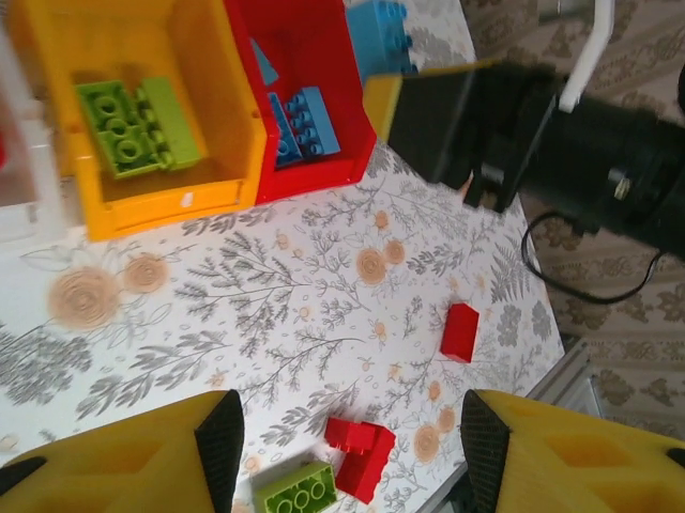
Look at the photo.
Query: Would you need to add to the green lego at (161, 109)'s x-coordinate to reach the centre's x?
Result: Yes.
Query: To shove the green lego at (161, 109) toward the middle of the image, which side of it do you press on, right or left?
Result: Left.
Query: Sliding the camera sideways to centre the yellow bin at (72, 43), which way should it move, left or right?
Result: Left.
